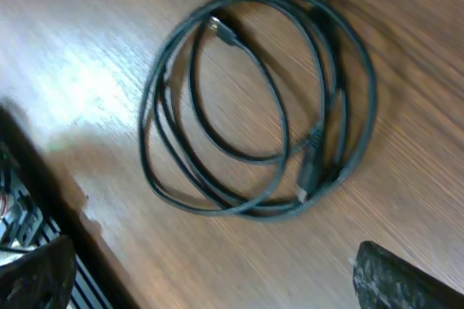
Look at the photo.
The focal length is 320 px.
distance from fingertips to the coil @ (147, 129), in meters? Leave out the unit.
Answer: 0.238
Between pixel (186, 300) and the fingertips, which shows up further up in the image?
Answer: the fingertips
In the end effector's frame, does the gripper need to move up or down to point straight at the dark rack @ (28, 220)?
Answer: down
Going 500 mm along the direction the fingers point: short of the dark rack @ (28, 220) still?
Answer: no
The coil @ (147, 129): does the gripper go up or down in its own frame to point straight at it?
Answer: down
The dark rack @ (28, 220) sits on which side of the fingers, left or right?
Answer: left
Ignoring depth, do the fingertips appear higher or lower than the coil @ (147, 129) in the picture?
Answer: lower
